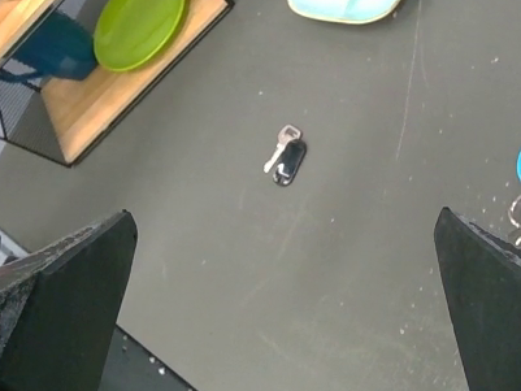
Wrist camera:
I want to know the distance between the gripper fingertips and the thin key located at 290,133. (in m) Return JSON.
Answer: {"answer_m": 0.364}
